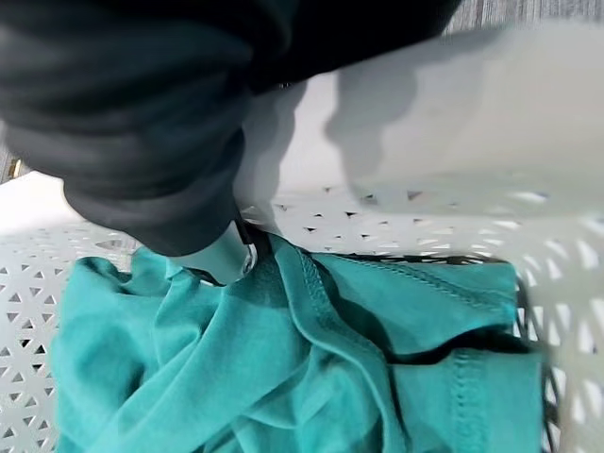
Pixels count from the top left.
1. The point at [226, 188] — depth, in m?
about 0.074 m
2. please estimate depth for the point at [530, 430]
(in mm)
about 92 mm
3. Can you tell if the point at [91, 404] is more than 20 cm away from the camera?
no
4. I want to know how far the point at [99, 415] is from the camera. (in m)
about 0.133 m
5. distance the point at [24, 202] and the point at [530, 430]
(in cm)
about 19.7 cm
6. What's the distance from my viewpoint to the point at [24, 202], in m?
about 0.117 m
